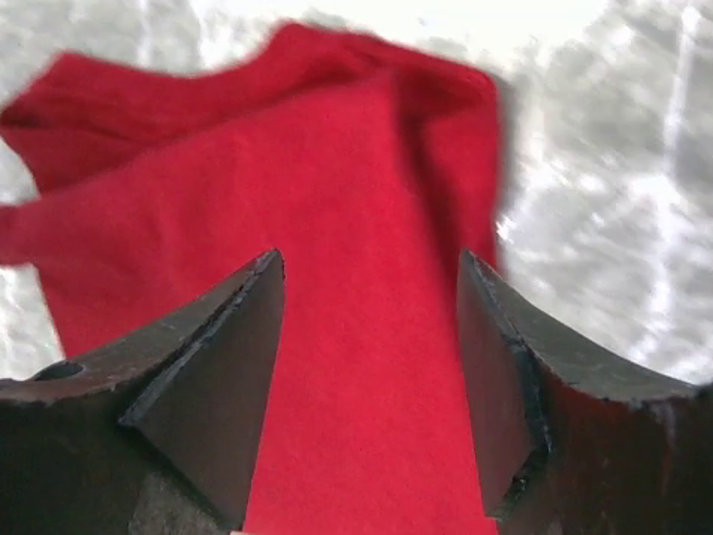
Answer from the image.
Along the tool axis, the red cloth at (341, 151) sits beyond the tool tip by 0.079 metres.
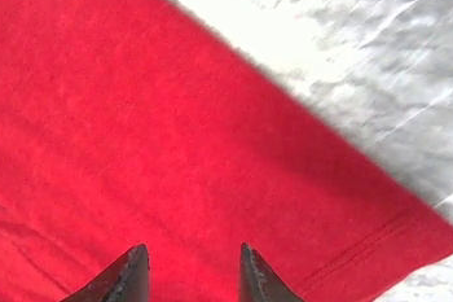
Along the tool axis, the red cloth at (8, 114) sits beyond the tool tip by 0.077 metres.
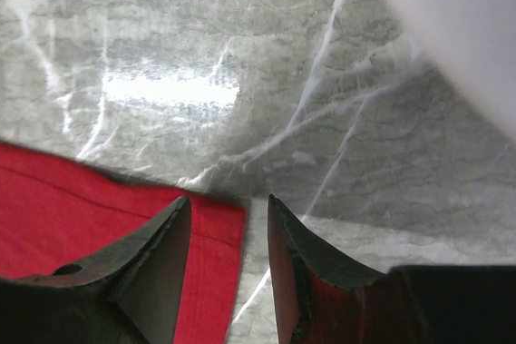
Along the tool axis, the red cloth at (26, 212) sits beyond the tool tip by 0.025 metres.
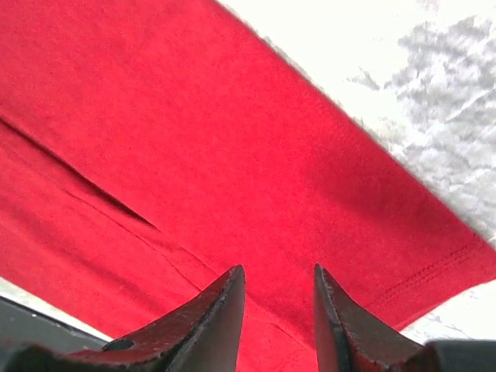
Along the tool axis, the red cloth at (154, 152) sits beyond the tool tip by 0.078 metres.
